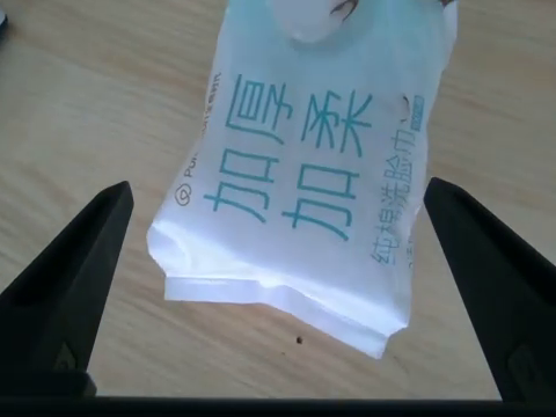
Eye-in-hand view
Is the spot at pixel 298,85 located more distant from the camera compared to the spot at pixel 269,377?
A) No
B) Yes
A
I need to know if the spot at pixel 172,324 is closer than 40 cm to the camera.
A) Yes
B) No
A
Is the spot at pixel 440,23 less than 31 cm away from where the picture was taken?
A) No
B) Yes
B
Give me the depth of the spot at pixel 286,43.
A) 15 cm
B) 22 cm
A
